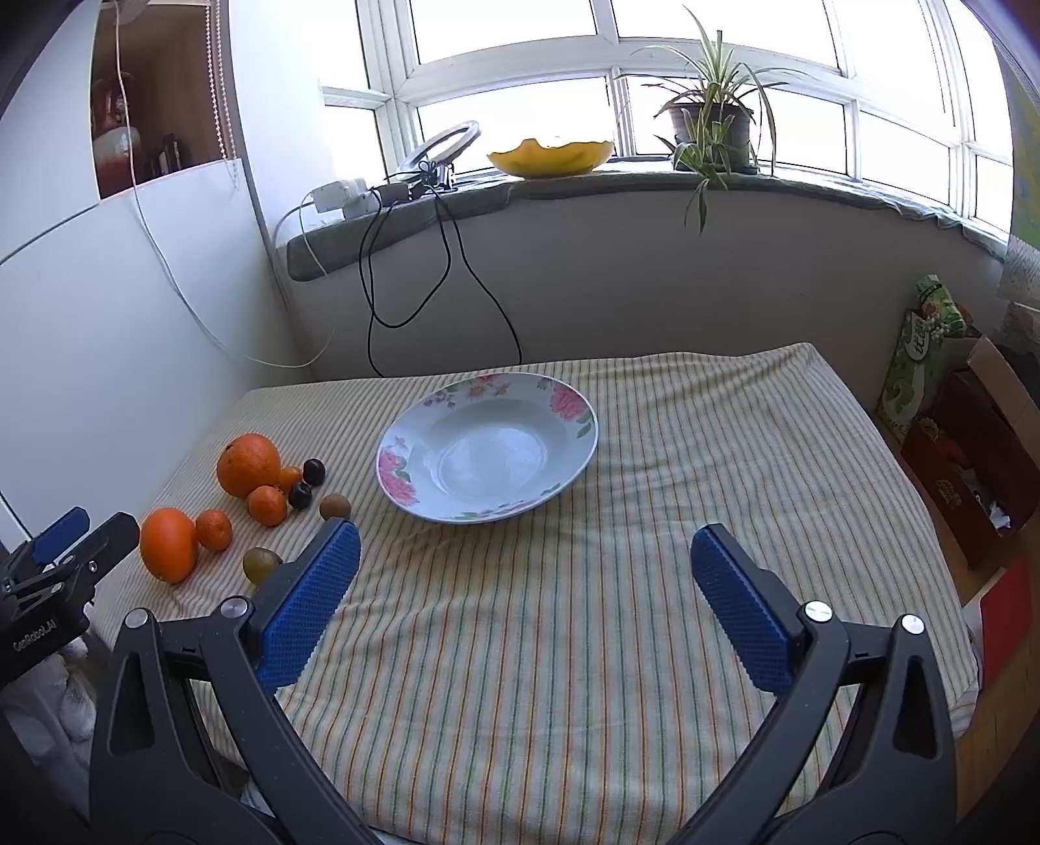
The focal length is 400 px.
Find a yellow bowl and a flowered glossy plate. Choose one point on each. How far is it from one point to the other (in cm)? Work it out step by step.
Yellow bowl: at (532, 160), depth ≈ 47.3 cm
Flowered glossy plate: at (489, 447), depth ≈ 34.0 cm
Offset across the image ≈ 37.8 cm
Depth offset = 47.3 − 34.0 = 13.3 cm
Total distance = √(offset across the image² + depth offset²) = √(37.8² + 13.3²) = 40.1 cm
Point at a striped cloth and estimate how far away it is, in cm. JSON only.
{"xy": [536, 676], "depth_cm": 18.2}
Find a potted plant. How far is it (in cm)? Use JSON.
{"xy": [709, 116], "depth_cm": 36.3}
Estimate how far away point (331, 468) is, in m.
0.359
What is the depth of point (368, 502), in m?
0.316
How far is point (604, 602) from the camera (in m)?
0.212
